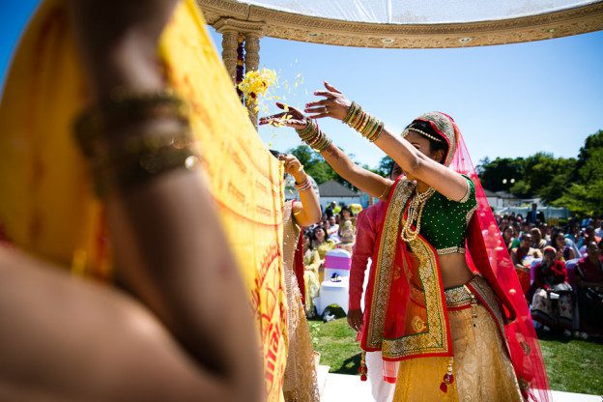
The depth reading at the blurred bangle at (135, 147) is 335 mm.
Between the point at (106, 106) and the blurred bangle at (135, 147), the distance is 31 mm.
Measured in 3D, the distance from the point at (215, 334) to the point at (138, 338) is 46 mm.
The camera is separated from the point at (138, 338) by 332 mm.
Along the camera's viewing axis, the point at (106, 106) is 336 mm out.
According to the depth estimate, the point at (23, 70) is 368 mm from the camera.
